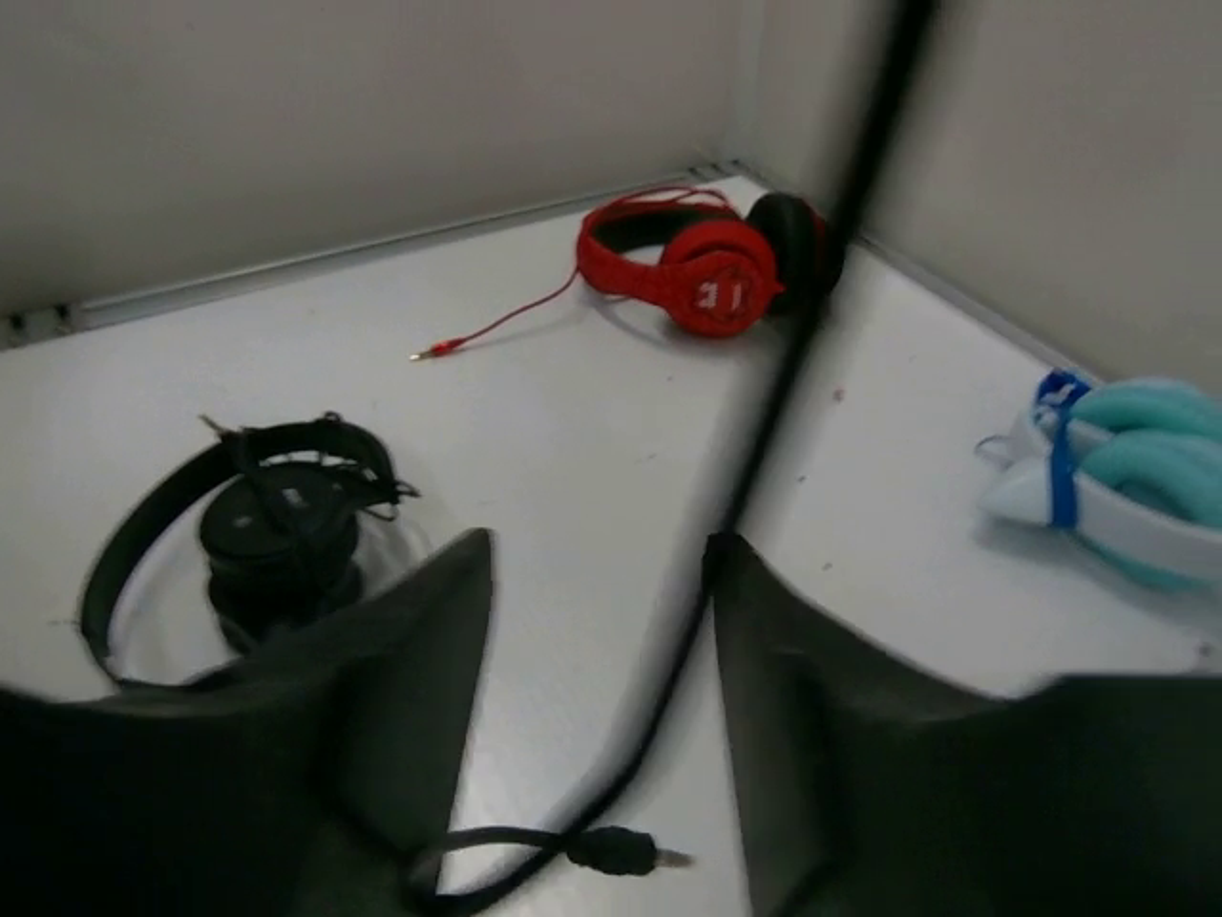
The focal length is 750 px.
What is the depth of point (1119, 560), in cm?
40.8
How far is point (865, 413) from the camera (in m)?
0.514
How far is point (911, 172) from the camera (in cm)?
66.4
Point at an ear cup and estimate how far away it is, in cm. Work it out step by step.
Pixel: (783, 218)
Edges: (775, 194), (804, 303)
Size in pixels = √((804 - 775)² + (303 - 194)²) = 113 px
Actual size ≈ 8.5 cm
Depth = focal length · actual size / size in pixels = 750 · 8.5 / 113 = 56.4 cm
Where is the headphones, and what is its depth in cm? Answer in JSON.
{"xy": [1114, 463], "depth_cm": 40.4}
